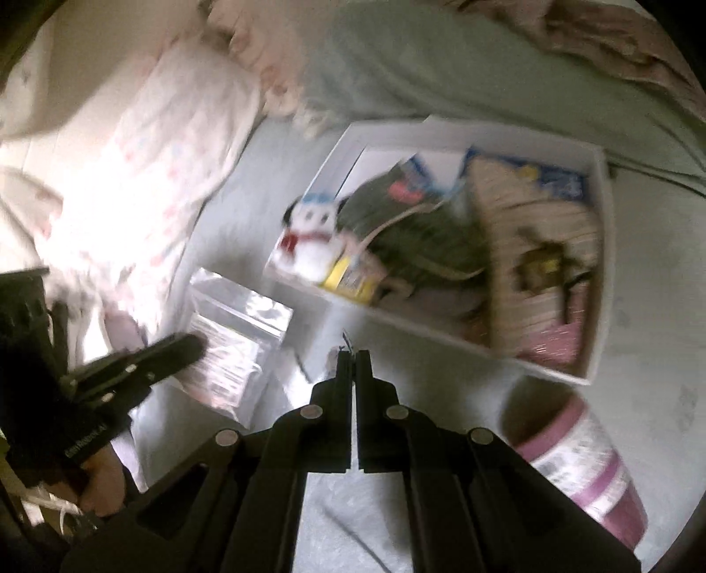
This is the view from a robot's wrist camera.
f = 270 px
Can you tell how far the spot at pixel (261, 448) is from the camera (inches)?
2.7 in

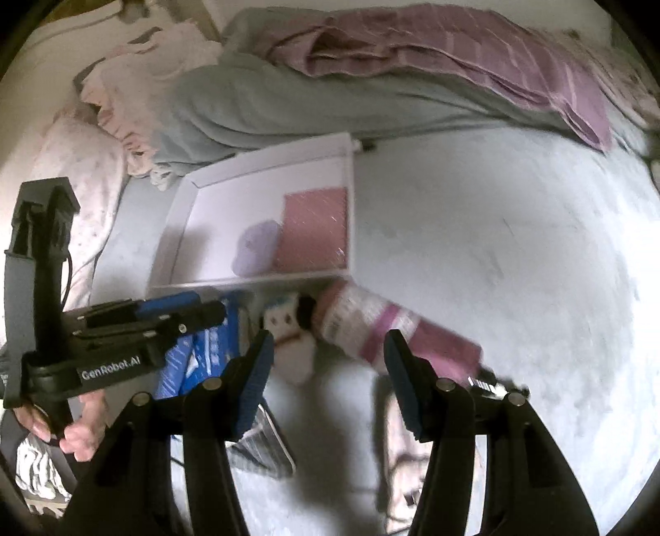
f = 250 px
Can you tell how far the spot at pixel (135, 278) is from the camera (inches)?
13.2 in

